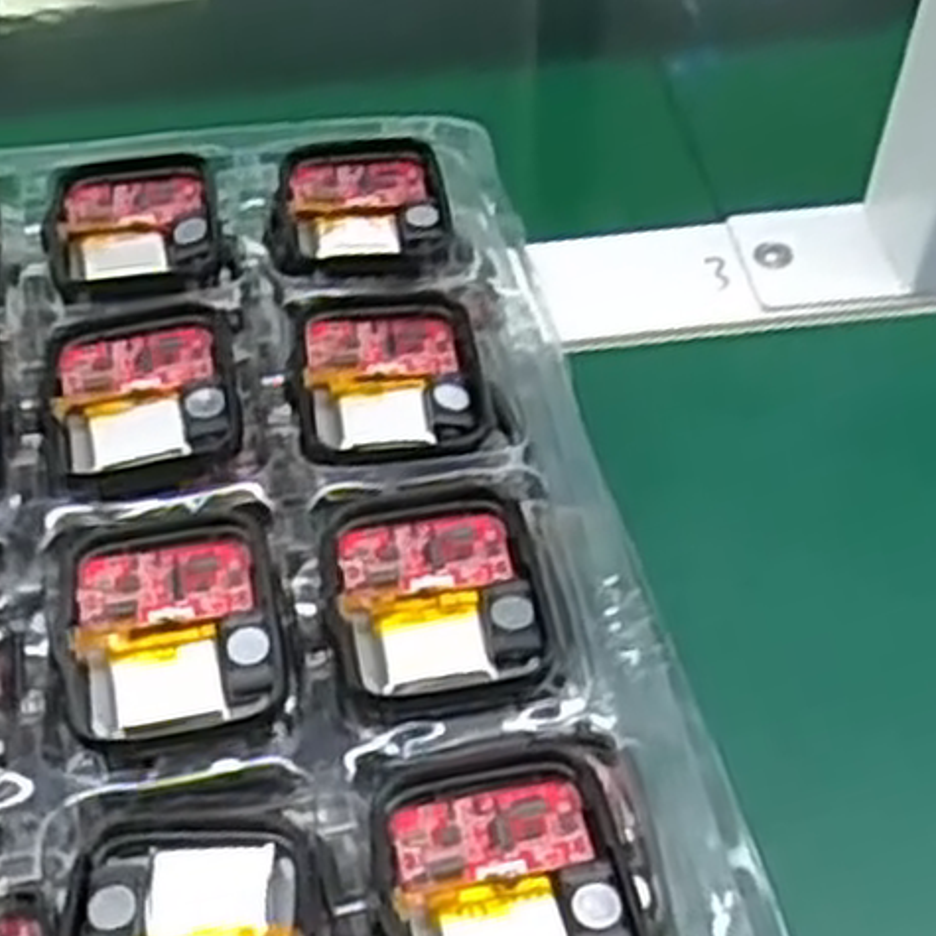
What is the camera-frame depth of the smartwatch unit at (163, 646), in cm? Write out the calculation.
Edge pixels: (66, 639), (282, 640)
Real span across the line of sight ≈ 3.8 cm
Span in pixels = √((282 − 66)² + (640 − 639)²) = 216 px
Focal length ≈ 1440 px
Distance = focal length × real span / span in pixels = 1440 × 3.8 / 216 = 25.3 cm
